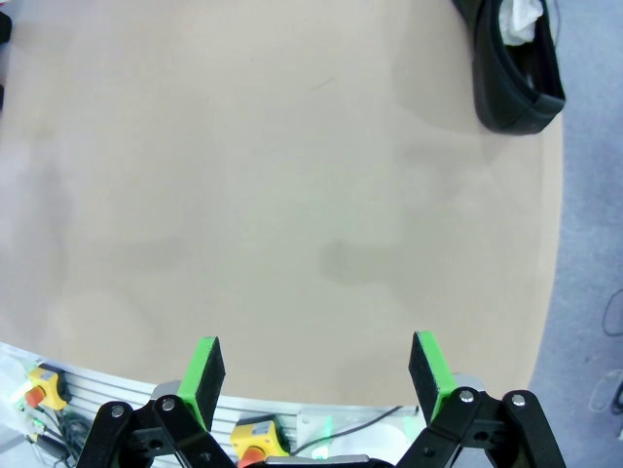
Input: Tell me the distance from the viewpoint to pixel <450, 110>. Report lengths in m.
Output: 0.310
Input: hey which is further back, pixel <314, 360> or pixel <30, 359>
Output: pixel <30, 359>
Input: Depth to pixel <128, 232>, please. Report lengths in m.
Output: 0.364
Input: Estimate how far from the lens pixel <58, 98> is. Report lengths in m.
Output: 0.345
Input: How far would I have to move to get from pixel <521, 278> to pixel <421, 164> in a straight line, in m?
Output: 0.164
